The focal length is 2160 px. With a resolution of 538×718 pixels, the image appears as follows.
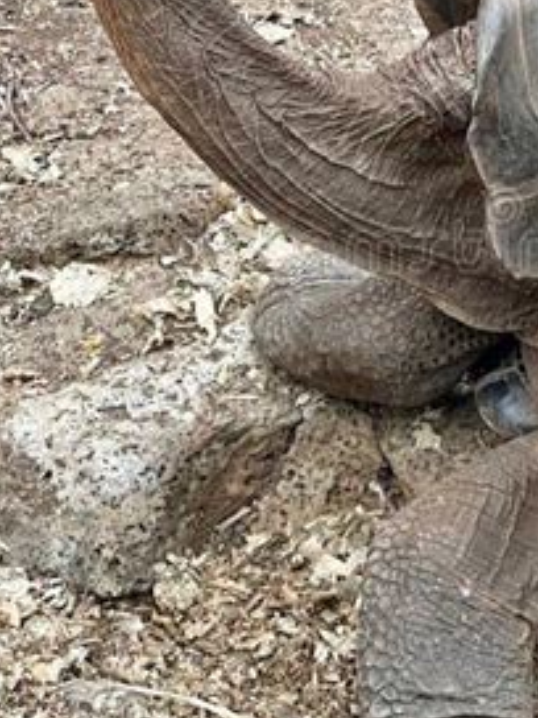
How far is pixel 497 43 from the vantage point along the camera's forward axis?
8.23 feet

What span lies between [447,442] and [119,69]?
1.38m

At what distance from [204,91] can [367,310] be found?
49cm

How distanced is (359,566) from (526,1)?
0.83 m

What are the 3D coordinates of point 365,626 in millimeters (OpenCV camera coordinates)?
(119, 329, 2688)

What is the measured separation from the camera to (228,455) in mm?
3047

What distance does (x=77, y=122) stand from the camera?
13.0ft

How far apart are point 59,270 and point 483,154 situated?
1079 mm

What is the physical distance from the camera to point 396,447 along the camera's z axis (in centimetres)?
305

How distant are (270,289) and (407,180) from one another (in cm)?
47

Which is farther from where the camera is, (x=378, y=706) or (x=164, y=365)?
(x=164, y=365)

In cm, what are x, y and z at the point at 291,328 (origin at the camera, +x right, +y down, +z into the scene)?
(3, -4, 306)

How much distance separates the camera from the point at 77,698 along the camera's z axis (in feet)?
9.17

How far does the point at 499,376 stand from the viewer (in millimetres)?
2924

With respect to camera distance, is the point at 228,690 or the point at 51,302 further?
the point at 51,302

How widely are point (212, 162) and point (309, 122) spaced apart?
5.2 inches

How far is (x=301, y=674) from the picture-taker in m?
2.85

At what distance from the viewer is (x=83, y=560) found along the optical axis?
2.98 meters

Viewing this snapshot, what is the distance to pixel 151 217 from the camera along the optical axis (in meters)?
3.46

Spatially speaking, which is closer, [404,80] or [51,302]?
[404,80]

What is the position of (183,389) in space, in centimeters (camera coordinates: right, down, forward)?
(-12, 4, 312)
